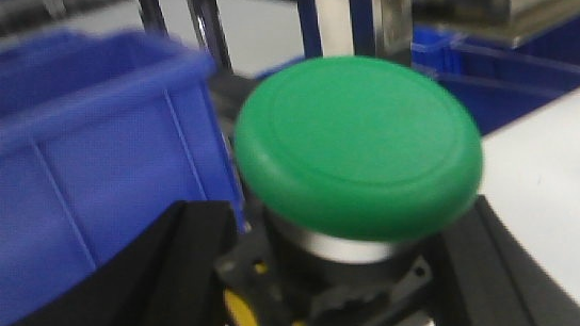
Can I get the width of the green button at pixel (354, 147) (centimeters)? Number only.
3.7
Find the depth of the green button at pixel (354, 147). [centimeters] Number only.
7.5
